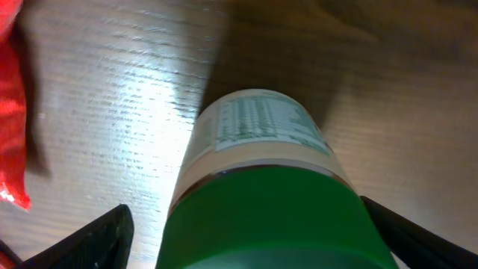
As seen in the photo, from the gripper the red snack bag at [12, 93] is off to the left.
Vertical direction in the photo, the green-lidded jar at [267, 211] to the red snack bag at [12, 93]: up.
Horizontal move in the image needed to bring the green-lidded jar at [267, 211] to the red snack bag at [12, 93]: left.
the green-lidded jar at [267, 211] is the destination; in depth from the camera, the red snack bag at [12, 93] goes closer
